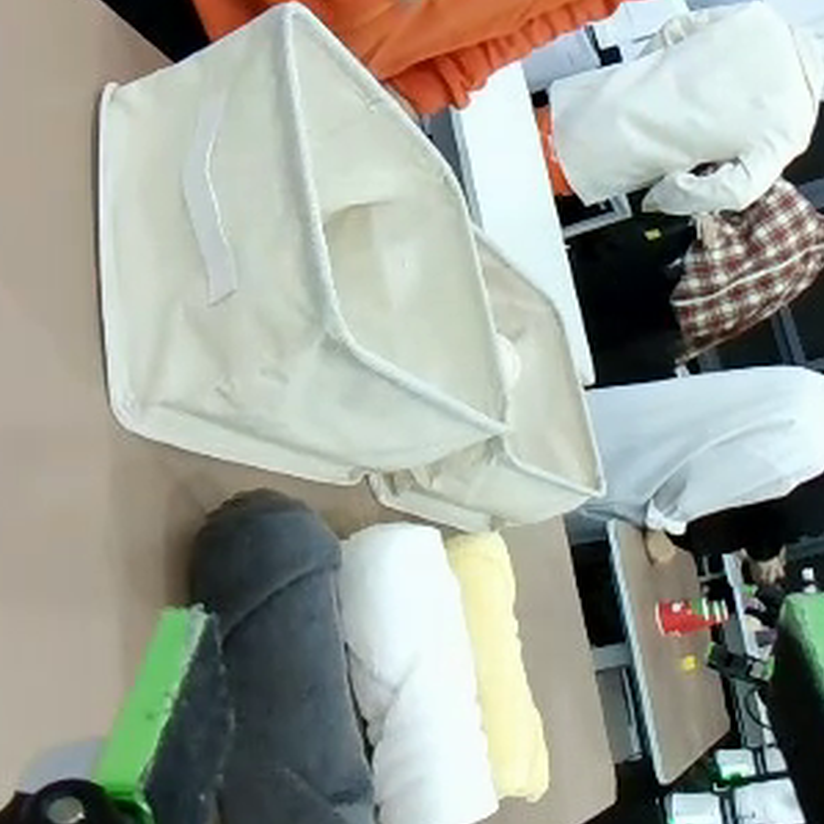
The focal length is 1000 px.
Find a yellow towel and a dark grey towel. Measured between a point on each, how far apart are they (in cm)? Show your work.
Yellow towel: at (527, 775), depth ~ 72.2 cm
Dark grey towel: at (296, 789), depth ~ 45.0 cm
Difference across the image ~ 16.9 cm
Depth difference = 72.2 - 45.0 = 27.2 cm
Distance = sqrt(difference across the image**2 + depth difference**2) = sqrt(16.9**2 + 27.2**2) = 32.0 cm
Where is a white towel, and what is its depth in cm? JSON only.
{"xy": [412, 662], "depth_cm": 62.0}
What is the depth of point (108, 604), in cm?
44.8
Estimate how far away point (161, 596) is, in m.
0.488
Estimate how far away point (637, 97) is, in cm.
215.3
